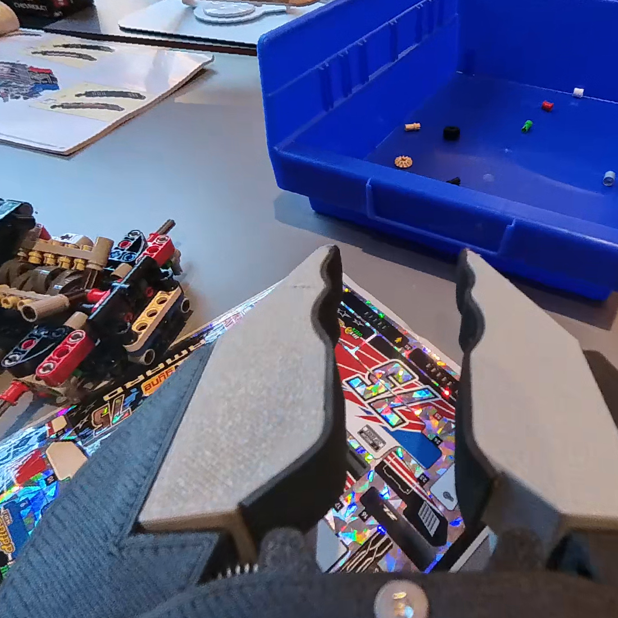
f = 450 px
Depth to the point at column 353, row 307, please. (Unit: centimetres) Digits only.

23.9

Between the point at column 56, row 405 and the point at column 86, row 84, which is nearer the lens?

point at column 56, row 405

distance from camera to the point at column 613, row 203? (Unit: centimetres) Digits only.

26.3

Tell me the distance from the viewpoint to the point at column 162, row 484. (Unit: centimetres) Digits only.

7.3

Tell me which of the point at column 413, row 116 and the point at column 545, row 444 is more distant from the lens.

point at column 413, row 116

How far apart are the point at column 162, row 484 and the point at column 56, row 405 in real space, point to point? (Unit: centimetres) Digits only.

17.4

What's the distance between the point at column 86, row 84 and the point at column 613, row 203? (Unit: centimetres) Digits only.

46.7

